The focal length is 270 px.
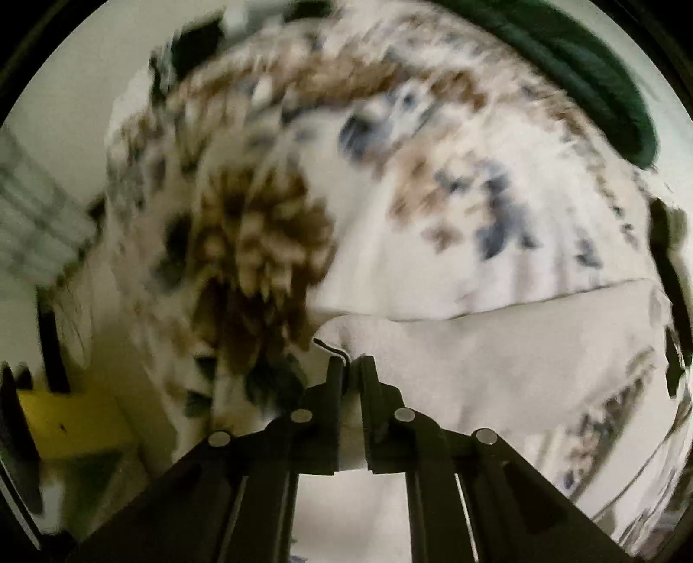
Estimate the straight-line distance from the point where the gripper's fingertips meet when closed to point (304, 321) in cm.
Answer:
3.4

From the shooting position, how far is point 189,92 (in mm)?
190

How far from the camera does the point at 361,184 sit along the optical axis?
16.5 cm

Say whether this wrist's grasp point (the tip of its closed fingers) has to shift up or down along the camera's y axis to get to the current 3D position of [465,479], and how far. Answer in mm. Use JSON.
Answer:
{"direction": "down", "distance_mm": 18}

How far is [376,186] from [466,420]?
0.159 meters

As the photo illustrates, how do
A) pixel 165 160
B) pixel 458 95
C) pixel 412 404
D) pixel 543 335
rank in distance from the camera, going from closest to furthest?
pixel 412 404
pixel 543 335
pixel 165 160
pixel 458 95

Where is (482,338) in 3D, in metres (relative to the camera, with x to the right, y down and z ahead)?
(0.086, 0.028, 0.152)

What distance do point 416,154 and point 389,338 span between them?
0.138m

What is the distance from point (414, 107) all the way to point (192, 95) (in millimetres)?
233

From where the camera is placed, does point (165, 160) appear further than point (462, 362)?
Yes

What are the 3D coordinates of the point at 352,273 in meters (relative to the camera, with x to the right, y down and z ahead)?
(0.003, -0.012, 0.152)

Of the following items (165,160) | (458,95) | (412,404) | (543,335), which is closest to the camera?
(412,404)

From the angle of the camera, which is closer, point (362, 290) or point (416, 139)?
point (362, 290)

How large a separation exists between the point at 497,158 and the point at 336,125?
14.5 centimetres

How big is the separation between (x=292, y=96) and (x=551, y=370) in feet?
1.017

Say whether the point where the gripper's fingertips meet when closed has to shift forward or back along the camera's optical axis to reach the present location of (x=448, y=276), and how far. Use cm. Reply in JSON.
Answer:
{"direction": "forward", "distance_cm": 2.6}

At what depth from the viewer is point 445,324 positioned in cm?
15.1

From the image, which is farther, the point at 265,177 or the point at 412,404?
the point at 265,177

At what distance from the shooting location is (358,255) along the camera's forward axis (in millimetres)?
154

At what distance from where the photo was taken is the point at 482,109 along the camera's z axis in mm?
213

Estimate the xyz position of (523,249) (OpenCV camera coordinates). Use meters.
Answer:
(0.134, -0.034, 0.167)

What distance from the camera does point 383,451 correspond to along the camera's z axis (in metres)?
0.067

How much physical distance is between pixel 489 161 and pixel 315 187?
0.507 feet

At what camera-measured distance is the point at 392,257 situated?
0.155 m

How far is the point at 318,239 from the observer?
0.154 m

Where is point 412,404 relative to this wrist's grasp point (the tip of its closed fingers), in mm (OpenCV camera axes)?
(36, 25, 3)

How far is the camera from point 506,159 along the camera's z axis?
0.193 metres
